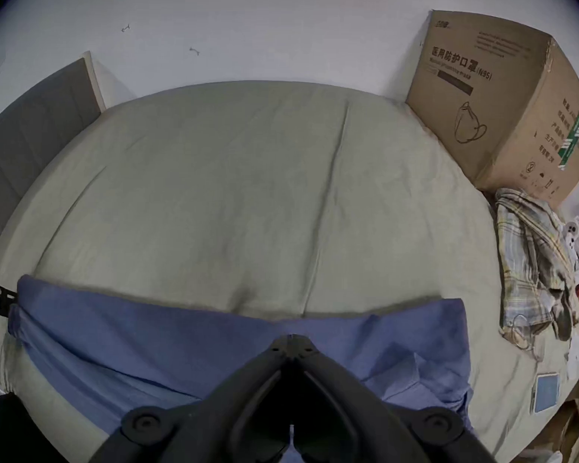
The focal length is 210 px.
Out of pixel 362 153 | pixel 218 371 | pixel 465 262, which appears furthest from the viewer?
pixel 362 153

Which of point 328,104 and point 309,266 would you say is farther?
point 328,104

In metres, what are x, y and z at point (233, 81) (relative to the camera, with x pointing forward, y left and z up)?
(0.732, 0.232, 0.635)

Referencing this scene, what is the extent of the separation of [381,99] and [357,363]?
36.20 inches

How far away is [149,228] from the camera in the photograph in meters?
0.26

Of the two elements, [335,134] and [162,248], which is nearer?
[162,248]

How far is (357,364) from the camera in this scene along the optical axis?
0.542 feet

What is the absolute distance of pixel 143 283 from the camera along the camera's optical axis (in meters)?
0.21

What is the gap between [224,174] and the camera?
1.074ft

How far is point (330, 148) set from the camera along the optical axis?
395 millimetres

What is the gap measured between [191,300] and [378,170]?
0.37m

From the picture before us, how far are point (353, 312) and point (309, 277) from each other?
0.06 meters

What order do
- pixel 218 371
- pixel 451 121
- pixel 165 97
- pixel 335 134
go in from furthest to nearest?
pixel 165 97, pixel 451 121, pixel 335 134, pixel 218 371

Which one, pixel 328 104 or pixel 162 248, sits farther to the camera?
pixel 328 104

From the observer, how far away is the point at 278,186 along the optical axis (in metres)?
0.32

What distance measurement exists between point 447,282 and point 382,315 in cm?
12.4

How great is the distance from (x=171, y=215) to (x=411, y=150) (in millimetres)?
526

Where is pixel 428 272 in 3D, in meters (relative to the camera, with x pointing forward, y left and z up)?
(0.240, -0.186, -0.051)

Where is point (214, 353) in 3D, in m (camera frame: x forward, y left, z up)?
(0.168, 0.072, -0.113)

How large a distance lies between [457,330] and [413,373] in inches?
3.19

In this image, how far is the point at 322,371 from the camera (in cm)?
6.1

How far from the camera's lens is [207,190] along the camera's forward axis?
0.998 feet

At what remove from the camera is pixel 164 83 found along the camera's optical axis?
0.71 meters
